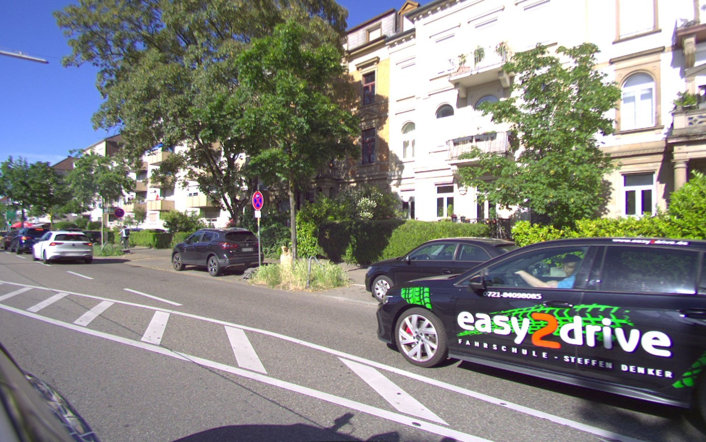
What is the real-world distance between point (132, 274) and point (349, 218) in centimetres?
938

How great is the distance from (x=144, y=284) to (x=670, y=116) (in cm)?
1958

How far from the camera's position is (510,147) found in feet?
52.9

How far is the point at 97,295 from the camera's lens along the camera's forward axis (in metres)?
8.22

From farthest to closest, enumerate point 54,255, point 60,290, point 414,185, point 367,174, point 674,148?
point 367,174 > point 414,185 > point 54,255 > point 674,148 > point 60,290

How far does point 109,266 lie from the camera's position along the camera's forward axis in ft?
53.9

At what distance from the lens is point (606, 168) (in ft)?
38.9

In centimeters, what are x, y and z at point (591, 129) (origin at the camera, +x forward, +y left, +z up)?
(1116, -741, 268)

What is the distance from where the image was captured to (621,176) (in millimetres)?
15216

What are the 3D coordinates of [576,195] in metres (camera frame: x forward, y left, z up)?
(10.40, -6.48, 0.67)

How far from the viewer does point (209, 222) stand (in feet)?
126

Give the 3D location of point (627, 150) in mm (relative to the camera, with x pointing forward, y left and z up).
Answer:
(14944, -11415, 2742)

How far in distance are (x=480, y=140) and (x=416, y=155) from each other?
5.58 metres

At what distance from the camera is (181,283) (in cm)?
1123

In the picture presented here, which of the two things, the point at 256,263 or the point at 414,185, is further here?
the point at 414,185

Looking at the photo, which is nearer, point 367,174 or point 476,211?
point 476,211

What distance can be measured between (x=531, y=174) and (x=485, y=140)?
5.62 m

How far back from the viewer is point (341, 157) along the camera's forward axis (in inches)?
447

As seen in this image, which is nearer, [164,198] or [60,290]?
[60,290]

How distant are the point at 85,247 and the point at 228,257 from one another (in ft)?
27.9

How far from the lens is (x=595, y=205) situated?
38.1 ft

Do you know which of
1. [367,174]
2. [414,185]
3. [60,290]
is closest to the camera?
[60,290]

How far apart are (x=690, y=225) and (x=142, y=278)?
49.2 ft
